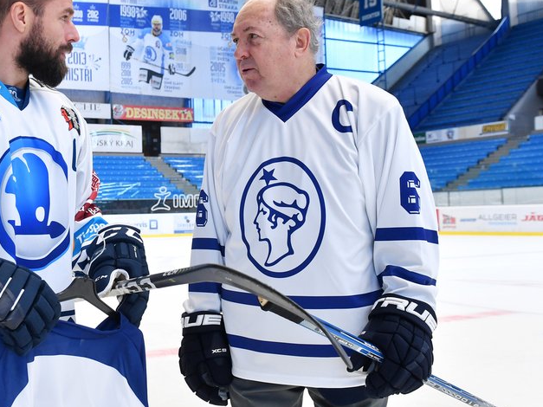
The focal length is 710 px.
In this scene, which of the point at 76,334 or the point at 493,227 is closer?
the point at 76,334

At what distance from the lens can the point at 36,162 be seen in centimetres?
130

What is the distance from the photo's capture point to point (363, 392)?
1400 millimetres

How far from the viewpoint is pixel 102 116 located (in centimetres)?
1877

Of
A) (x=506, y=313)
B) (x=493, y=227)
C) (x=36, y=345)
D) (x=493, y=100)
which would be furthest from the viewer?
(x=493, y=100)

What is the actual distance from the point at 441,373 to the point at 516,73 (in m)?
22.2

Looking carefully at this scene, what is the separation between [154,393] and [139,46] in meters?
16.5

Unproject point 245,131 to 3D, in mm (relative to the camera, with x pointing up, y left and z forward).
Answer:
(155, 56, 1528)

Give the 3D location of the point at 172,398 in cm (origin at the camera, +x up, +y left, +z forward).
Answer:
(-80, 40, 289)

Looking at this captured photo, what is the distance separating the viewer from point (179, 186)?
1851 cm

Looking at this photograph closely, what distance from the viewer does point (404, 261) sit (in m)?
1.39

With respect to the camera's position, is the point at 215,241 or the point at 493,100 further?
the point at 493,100

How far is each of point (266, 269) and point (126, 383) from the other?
0.36m

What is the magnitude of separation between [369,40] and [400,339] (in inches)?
998

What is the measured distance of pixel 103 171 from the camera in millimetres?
17975

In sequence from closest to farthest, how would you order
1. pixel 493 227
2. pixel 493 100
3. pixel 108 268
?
pixel 108 268, pixel 493 227, pixel 493 100

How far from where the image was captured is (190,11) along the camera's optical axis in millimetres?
19207

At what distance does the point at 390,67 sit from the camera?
26.5 meters

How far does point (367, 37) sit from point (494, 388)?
23.7 meters

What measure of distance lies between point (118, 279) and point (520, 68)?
24380 mm

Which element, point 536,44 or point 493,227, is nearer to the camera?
point 493,227

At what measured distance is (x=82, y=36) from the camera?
1731 cm

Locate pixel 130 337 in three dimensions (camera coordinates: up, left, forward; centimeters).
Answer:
(-24, 26, 128)
